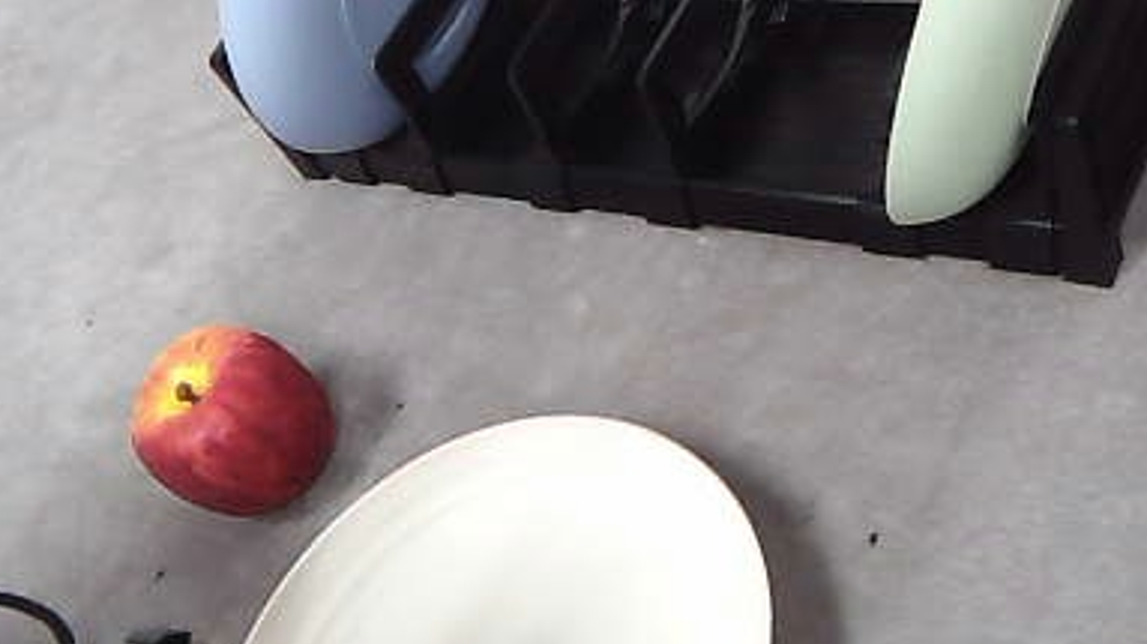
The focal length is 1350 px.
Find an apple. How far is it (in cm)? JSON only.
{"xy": [232, 426], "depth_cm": 50.8}
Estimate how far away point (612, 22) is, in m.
0.602
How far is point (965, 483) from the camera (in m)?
0.430
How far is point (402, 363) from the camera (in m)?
0.569
